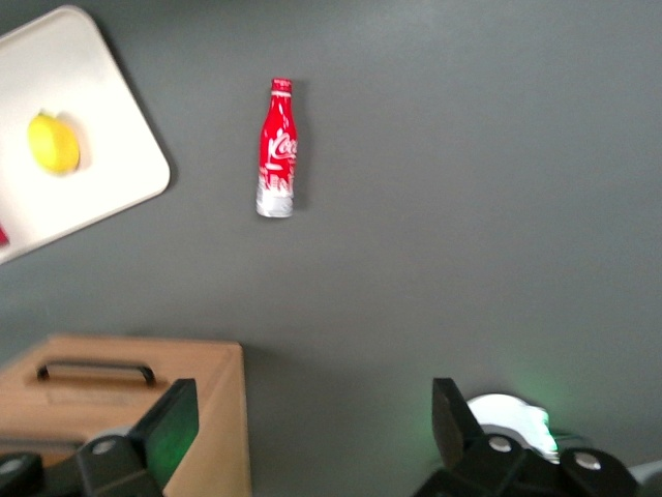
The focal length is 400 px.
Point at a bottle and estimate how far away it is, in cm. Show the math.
Position in the image: (279, 129)
Edges: (274, 217), (282, 78)
Apparent size = √((282 - 274)² + (217 - 78)²) = 139 px
Real size ≈ 18.5 cm
Depth = focal length · real size / apparent size = 400 · 18.5 / 139 = 53.2 cm
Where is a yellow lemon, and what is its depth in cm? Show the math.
Position in the image: (52, 139)
Edges: (36, 161), (69, 128)
Apparent size = √((69 - 36)² + (161 - 128)²) = 47 px
Real size ≈ 6.5 cm
Depth = focal length · real size / apparent size = 400 · 6.5 / 47 = 55.3 cm
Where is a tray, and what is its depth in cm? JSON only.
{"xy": [58, 67], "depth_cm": 56.3}
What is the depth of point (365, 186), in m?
0.595
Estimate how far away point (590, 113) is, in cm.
54.1
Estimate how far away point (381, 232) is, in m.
0.611
